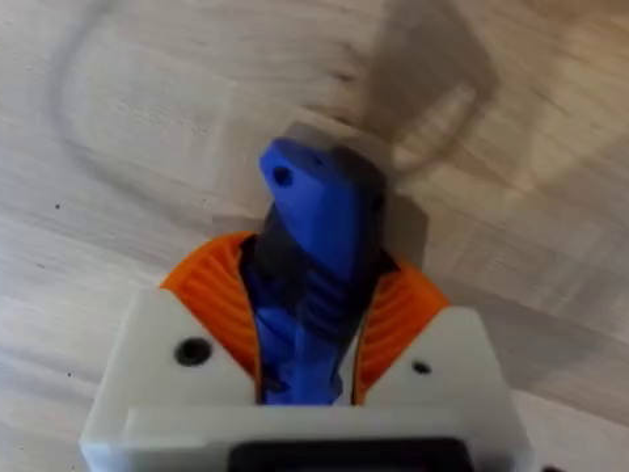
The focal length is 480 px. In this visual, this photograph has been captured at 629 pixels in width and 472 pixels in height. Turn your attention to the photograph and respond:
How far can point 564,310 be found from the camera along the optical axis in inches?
8.33

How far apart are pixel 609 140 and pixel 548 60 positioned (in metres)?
0.04

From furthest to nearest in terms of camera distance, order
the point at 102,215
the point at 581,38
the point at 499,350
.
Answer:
the point at 499,350
the point at 102,215
the point at 581,38

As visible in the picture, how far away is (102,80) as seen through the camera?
17.0cm

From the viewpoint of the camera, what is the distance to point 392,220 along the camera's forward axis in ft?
0.63

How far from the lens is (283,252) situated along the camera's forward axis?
170 millimetres

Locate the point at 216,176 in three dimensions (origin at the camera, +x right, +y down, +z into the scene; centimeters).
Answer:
(-3.8, -2.3, 18.7)

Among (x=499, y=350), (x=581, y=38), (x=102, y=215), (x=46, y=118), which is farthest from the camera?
(x=499, y=350)

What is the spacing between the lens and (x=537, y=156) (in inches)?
6.94

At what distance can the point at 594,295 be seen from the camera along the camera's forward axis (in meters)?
0.21

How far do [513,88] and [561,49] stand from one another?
0.71 inches

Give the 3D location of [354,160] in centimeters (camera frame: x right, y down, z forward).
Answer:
(1.4, -2.7, 16.9)

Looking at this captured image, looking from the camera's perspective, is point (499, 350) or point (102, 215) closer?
point (102, 215)

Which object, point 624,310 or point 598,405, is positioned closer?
point 624,310

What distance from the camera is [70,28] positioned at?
16.1 centimetres

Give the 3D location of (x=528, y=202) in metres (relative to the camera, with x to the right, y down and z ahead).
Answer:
(0.082, -0.013, 0.186)

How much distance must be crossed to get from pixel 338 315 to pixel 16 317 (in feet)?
0.54

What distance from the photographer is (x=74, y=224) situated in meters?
0.20

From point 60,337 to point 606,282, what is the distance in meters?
0.25

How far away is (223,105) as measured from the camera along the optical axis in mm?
172

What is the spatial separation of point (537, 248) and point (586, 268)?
0.02m

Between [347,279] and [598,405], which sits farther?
[598,405]

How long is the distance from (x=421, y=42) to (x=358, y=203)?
0.06 m
